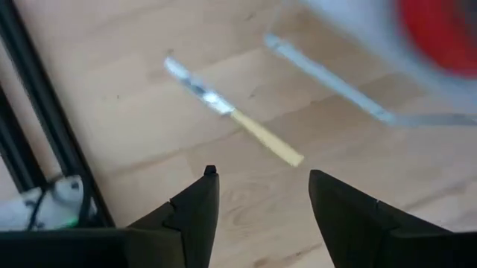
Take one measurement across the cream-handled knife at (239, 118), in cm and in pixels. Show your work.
True size ≈ 22.2 cm
Endpoints: (164, 62), (299, 163)
Size in pixels = √((299 - 164)² + (163 - 62)²) = 169 px
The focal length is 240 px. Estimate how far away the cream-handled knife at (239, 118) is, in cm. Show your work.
Distance from the camera = focal length × true size / size in pixels = 240 × 22.2 / 169 = 31.5 cm
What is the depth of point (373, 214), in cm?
6.5
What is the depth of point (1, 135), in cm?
28.3
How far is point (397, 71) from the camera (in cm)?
33.1
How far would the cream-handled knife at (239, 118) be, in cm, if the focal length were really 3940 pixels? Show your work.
Distance from the camera = focal length × true size / size in pixels = 3940 × 22.2 / 169 = 517.6 cm
